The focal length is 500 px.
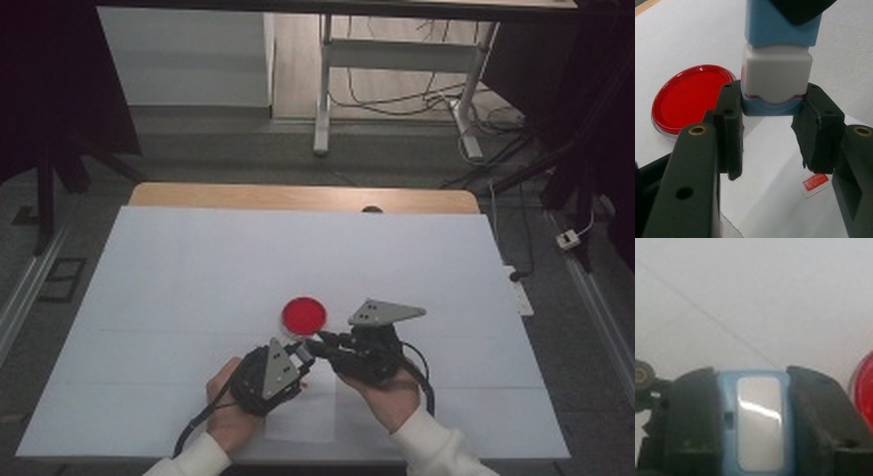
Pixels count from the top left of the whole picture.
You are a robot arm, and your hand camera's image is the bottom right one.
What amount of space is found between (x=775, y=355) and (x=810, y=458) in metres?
0.181

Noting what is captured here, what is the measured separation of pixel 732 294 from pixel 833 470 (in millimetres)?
238

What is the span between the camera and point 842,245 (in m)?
0.316

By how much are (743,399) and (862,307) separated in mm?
192

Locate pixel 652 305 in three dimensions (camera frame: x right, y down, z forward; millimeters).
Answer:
(-64, -32, 311)

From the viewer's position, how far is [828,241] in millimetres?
322

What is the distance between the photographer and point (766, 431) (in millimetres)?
94

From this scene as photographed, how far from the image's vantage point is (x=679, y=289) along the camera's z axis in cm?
31.6

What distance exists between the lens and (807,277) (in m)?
0.302

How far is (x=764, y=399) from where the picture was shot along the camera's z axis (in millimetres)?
97

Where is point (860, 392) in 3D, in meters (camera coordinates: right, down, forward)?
(0.045, 0.016, 0.219)

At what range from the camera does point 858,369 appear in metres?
0.229

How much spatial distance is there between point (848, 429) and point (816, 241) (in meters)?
0.258

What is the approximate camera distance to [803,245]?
12.72 inches
